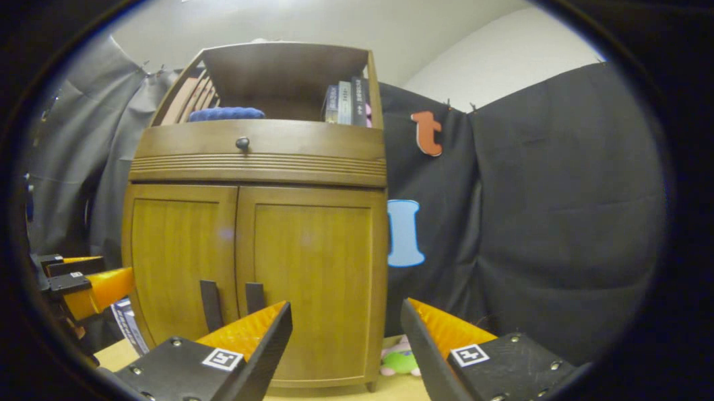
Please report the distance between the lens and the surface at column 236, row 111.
0.403 meters
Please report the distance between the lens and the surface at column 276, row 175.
0.374 meters
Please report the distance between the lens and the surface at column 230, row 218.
0.340 meters
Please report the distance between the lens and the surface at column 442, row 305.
0.871 meters
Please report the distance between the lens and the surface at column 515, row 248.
0.800 meters
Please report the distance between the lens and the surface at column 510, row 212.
0.875 meters
